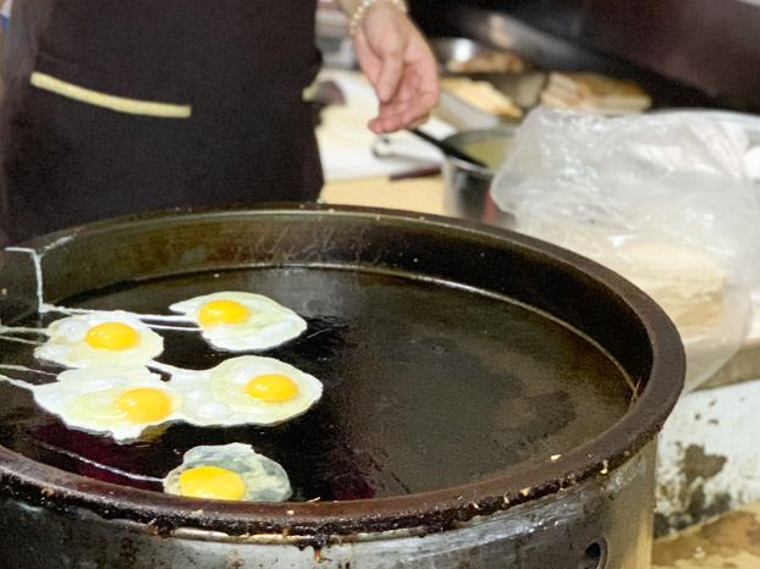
Guess how far the fried egg @ <110, 402> is from the lens. A rough figure will do.

1.8 m.

closer one? the large round griddle / the small metal pot @ <475, 176>

The large round griddle.

